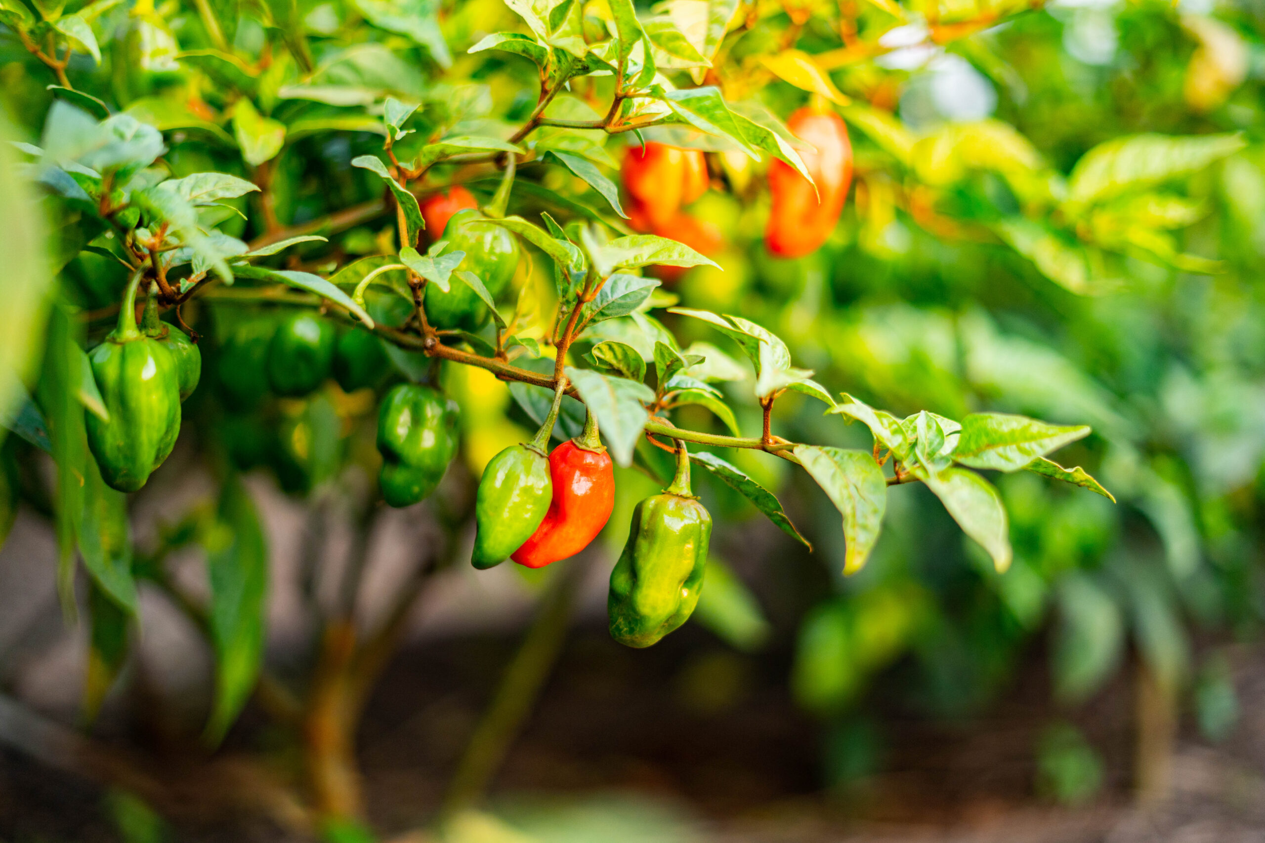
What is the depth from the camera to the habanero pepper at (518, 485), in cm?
84.5
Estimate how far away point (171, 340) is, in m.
0.854
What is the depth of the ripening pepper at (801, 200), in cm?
94.9
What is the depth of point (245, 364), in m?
0.938
